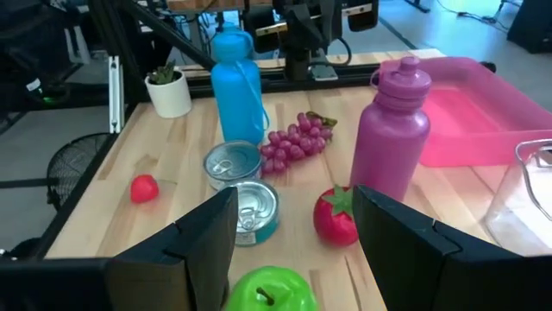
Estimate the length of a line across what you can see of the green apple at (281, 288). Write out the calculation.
True size ≈ 6.4 cm
Endpoints: (234, 288), (309, 288)
Size in the image = 309 - 234 = 75 px
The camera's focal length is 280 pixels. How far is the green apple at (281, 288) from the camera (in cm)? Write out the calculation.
Distance = focal length × true size / size in the image = 280 × 6.4 / 75 = 23.9 cm
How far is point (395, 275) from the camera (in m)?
0.08
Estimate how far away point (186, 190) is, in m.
0.41
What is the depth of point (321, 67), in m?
0.65
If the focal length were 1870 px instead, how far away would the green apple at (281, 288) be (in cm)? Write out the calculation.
Distance = focal length × true size / size in the image = 1870 × 6.4 / 75 = 159.6 cm
